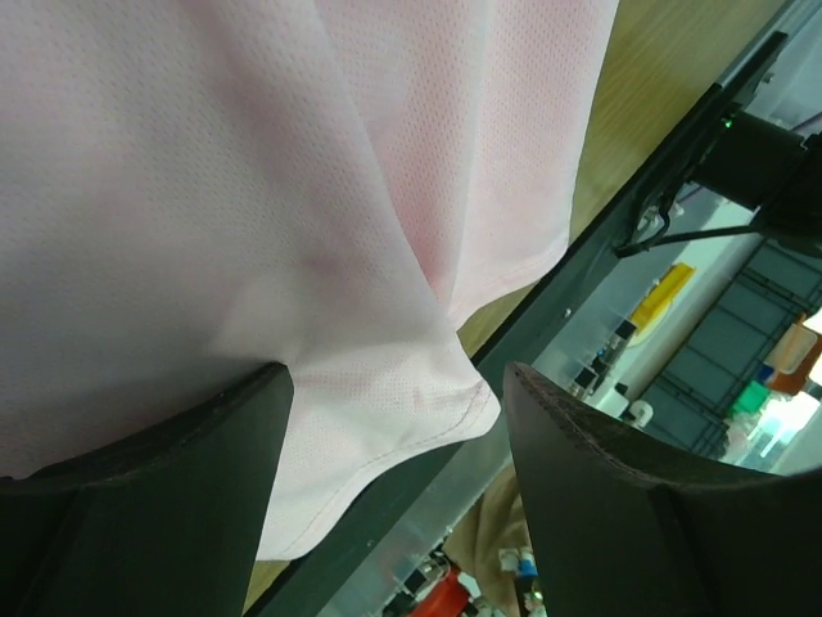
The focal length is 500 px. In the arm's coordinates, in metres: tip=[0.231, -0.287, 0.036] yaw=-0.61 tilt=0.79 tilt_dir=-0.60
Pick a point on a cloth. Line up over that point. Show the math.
Cloth: pixel (247, 183)
Going straight down, the gripper lands at: (374, 353)
Error right in the image ≈ -0.017 m
Error up in the image ≈ 0.066 m
Image right, in the arm's axes = (cos(yaw), sin(yaw)) = (cos(-0.61), sin(-0.61)) = (0.820, -0.573)
Image up, in the arm's axes = (-sin(yaw), cos(yaw)) = (0.573, 0.820)
Move = error right · image right + error up · image up = -0.017 · (0.820, -0.573) + 0.066 · (0.573, 0.820) = (0.024, 0.064) m
Goal = tip + move = (0.231, -0.287) + (0.024, 0.064) = (0.255, -0.223) m
Length of the move = √(0.024² + 0.064²) = 0.068 m
Already lined up (within 0.02 m)? 0.068 ≥ 0.02, so no
